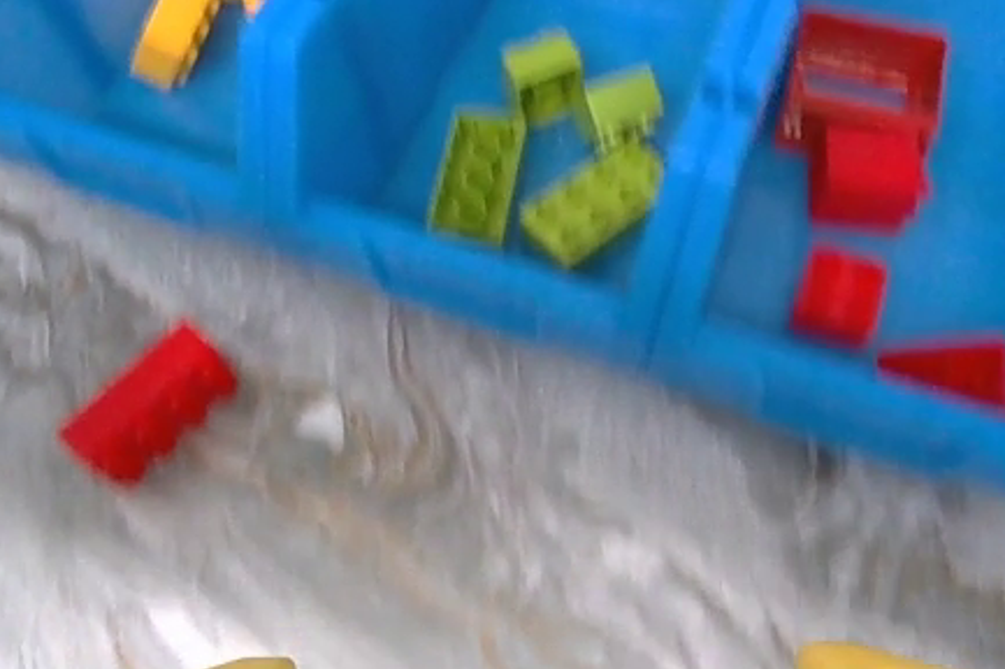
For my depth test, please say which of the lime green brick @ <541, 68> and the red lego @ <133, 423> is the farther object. My answer is the lime green brick.
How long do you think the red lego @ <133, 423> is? That's around 2.4 inches.
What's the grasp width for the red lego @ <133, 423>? About 1.2 inches across.
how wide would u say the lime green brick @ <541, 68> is Roughly 1.3 inches.
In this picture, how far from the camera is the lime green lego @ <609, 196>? Approximately 15.0 inches.
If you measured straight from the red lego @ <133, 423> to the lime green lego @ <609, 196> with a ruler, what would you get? Somewhere around 8.2 inches.
